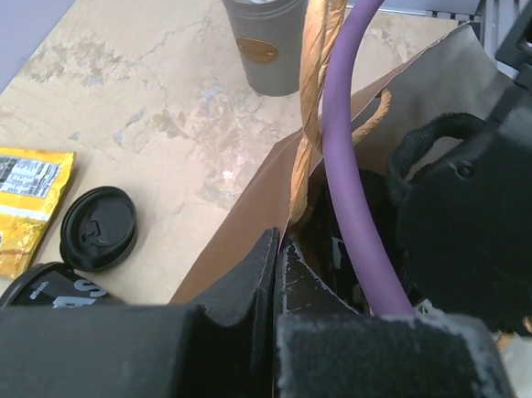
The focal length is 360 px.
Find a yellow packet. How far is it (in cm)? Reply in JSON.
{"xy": [35, 176], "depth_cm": 47.0}
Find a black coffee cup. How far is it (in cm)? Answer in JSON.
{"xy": [51, 284], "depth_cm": 35.3}
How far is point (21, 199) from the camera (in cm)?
45.8
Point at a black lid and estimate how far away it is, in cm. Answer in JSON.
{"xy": [98, 228], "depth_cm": 43.2}
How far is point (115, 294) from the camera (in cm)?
41.6
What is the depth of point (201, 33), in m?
0.607
